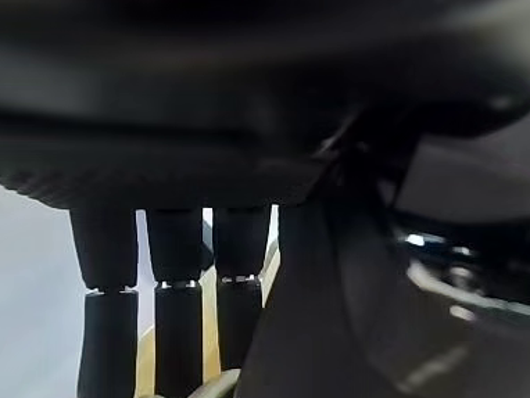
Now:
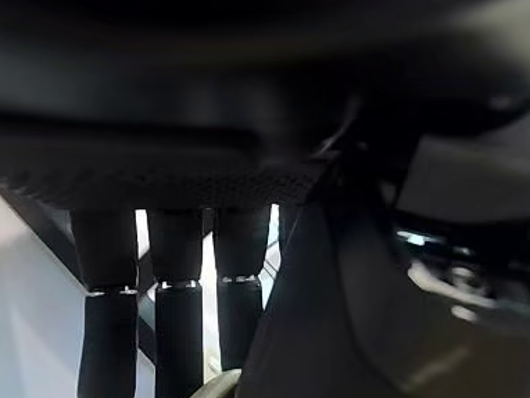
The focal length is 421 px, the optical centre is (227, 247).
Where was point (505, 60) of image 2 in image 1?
on the gripper
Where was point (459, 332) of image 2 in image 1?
on the gripper
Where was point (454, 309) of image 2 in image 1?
on the gripper
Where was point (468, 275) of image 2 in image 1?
on the gripper
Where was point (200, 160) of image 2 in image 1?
on the gripper
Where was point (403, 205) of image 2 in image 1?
on the gripper
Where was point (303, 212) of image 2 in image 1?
on the gripper
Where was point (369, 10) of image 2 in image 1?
on the gripper
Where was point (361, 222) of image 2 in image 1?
on the gripper
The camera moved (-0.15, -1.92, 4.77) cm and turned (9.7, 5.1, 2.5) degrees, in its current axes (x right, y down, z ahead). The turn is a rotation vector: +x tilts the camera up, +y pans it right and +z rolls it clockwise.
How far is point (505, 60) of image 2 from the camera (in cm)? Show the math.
Match in image 1: it moves with the camera, so can't triangulate
Estimated depth ≈ 6.4 cm
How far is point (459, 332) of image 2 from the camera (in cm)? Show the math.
Match in image 1: it moves with the camera, so can't triangulate
Estimated depth ≈ 5.6 cm
